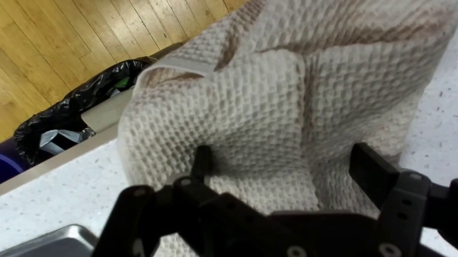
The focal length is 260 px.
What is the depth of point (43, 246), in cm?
19.3
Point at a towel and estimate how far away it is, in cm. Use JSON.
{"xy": [265, 117], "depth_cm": 12.7}
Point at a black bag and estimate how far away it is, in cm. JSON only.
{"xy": [82, 94], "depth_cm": 51.8}
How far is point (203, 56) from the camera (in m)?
0.125
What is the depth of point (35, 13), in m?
0.968
